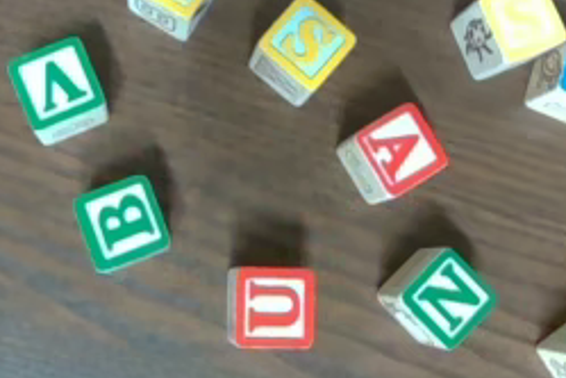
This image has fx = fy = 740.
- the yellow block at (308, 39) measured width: 29 millimeters
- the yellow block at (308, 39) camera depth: 295 millimeters
